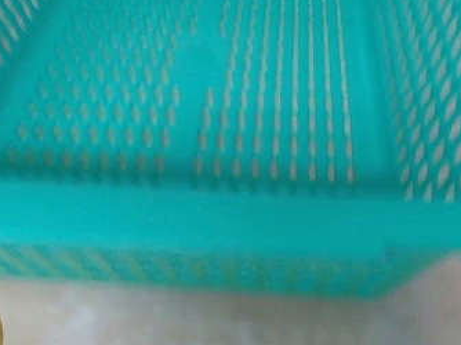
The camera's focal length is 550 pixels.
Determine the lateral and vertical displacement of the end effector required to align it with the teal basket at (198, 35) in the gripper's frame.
Left 4 centimeters; down 3 centimeters.
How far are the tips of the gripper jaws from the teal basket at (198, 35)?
25 centimeters.
